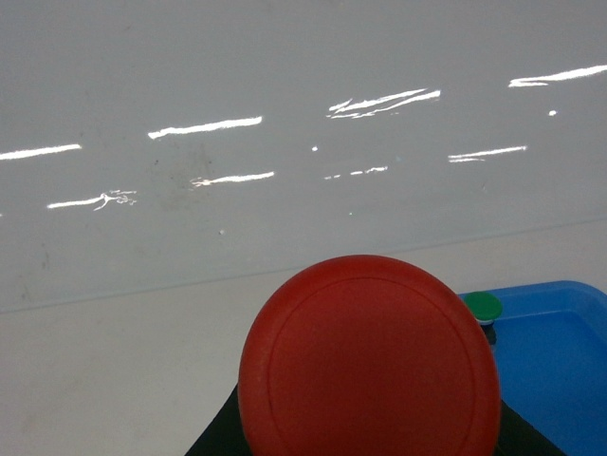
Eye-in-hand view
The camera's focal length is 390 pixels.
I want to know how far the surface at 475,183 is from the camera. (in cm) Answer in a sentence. Along the camera's viewing axis, the surface at 475,183 is 59.0 cm out.
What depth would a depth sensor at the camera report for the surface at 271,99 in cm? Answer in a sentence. In camera coordinates, the surface at 271,99 has a depth of 54.0 cm.
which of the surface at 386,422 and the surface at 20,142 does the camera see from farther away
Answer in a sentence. Of the surface at 386,422 and the surface at 20,142, the more distant from the viewpoint is the surface at 20,142.
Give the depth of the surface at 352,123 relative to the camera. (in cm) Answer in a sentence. The surface at 352,123 sits 55.6 cm from the camera.
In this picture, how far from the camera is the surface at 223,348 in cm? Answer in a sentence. From the viewpoint of this photo, the surface at 223,348 is 47.9 cm away.
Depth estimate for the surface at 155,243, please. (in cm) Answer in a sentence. Along the camera's viewing axis, the surface at 155,243 is 58.0 cm out.
